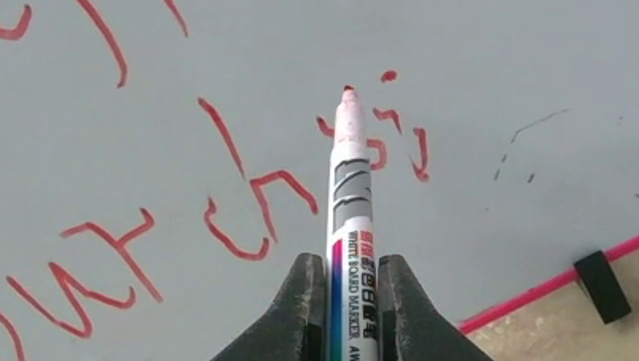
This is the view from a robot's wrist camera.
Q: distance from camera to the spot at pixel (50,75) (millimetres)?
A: 263 millimetres
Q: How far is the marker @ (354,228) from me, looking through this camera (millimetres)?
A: 145 millimetres
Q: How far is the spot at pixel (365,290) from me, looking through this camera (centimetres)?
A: 12.7 centimetres
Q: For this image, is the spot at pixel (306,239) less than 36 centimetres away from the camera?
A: yes
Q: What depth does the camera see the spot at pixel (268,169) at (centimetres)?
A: 27.7 centimetres
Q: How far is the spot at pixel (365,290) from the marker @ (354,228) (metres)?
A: 0.021 metres
